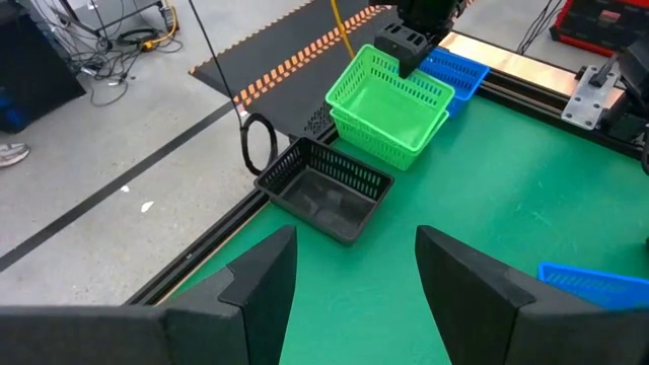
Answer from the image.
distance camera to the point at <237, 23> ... 98 in
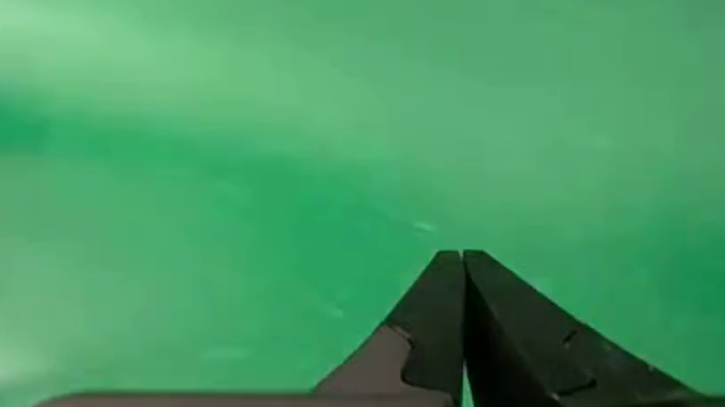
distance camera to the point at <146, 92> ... 15 in
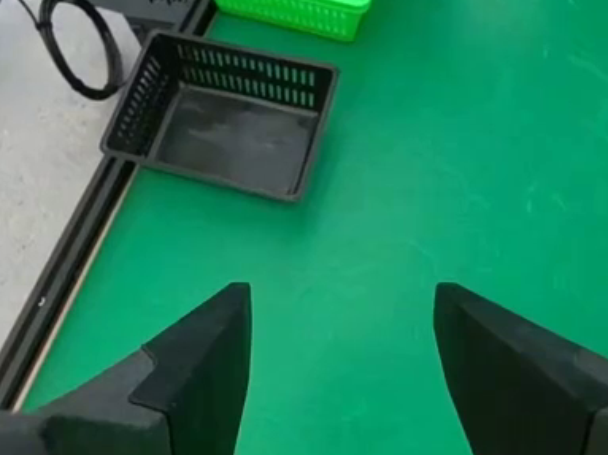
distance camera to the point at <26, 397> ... 15 in
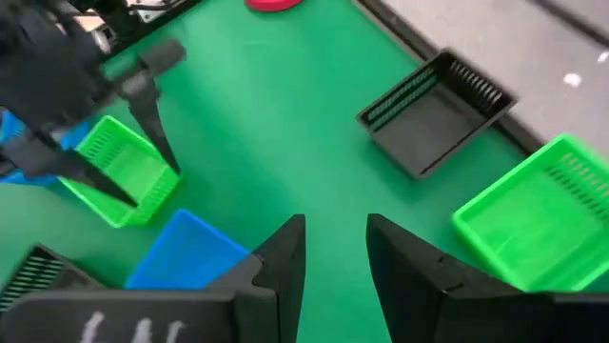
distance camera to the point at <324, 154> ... 17 in
